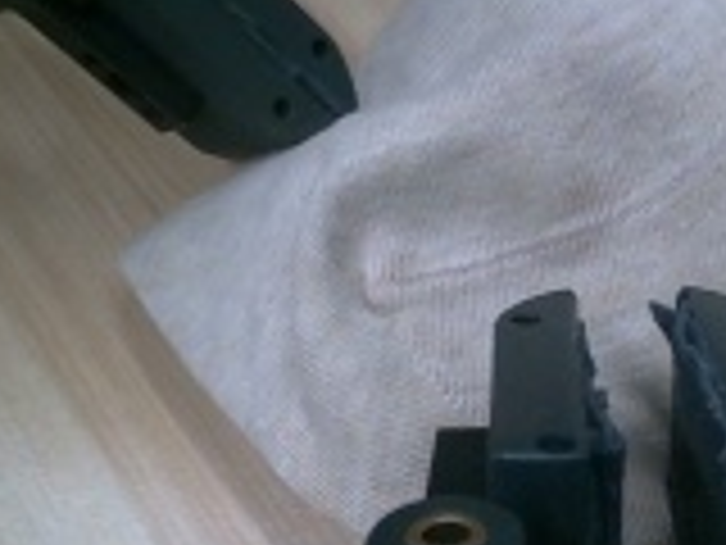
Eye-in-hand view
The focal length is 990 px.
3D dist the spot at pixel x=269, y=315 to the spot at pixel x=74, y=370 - 2.1 inches.
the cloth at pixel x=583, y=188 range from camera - 4.4 inches.
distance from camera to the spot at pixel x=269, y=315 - 4.6 inches.
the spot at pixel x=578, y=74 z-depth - 4.4 inches.
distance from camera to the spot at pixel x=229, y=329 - 4.8 inches.
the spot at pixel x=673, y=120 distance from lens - 4.3 inches.
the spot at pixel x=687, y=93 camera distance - 4.3 inches.
